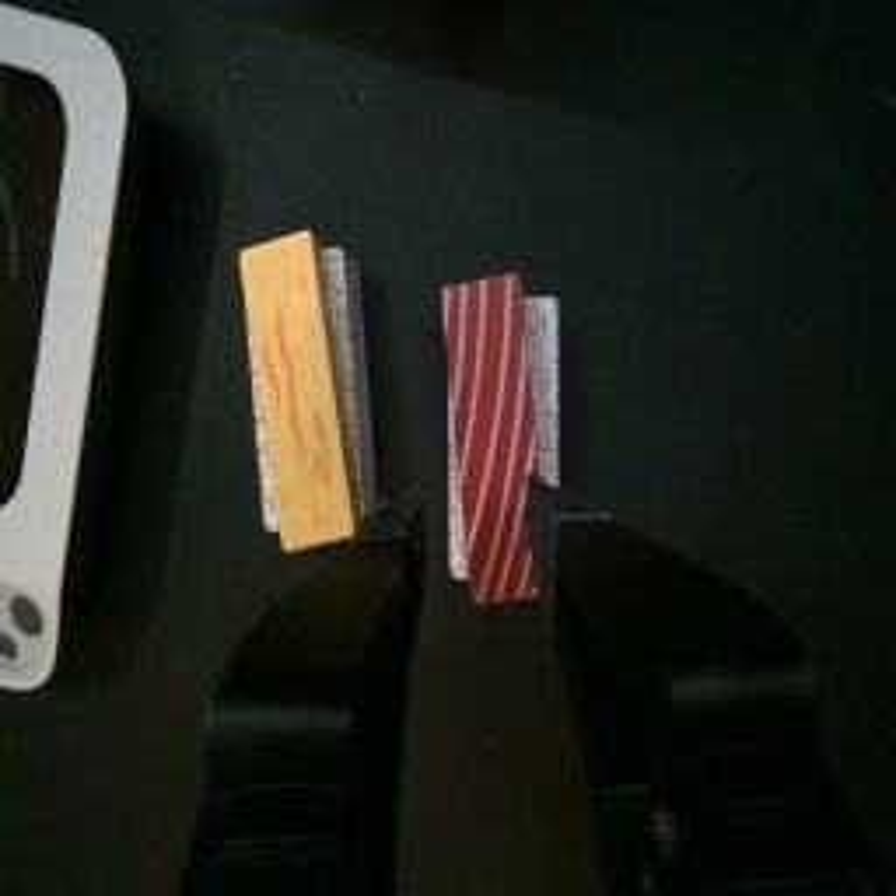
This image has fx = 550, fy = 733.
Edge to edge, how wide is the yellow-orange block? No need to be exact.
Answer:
Best guess: 1 inch.
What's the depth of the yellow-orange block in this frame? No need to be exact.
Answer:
7 inches, roughly.
